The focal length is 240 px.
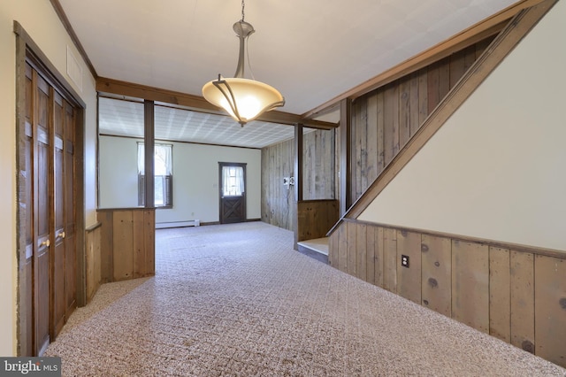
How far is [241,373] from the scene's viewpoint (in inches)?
59.4

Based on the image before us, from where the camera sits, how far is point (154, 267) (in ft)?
10.7

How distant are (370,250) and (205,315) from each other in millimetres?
1982

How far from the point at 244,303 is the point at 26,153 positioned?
6.76ft

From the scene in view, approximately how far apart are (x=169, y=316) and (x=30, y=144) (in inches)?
66.9

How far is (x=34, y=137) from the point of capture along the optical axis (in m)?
1.51

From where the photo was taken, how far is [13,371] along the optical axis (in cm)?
120

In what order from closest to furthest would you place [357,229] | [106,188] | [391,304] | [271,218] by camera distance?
1. [391,304]
2. [357,229]
3. [106,188]
4. [271,218]

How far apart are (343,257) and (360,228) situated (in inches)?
21.1

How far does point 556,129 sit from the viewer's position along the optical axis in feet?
5.29

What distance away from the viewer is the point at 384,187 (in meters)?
2.76

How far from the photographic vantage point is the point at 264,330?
1959mm

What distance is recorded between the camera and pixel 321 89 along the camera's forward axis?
3.36m

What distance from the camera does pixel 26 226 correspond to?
139 cm

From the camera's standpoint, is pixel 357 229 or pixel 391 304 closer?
pixel 391 304

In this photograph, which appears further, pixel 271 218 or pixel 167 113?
pixel 271 218

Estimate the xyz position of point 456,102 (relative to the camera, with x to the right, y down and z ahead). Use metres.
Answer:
(1.57, -0.78, 2.15)

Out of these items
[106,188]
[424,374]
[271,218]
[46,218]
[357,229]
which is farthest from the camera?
[271,218]

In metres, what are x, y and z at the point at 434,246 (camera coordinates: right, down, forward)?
(1.45, 0.55, 2.27)

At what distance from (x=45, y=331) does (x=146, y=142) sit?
2235mm

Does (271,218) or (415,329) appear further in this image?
(271,218)

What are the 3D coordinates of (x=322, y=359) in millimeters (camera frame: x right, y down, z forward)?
(270, 1173, 1625)

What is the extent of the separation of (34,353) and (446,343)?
284 cm
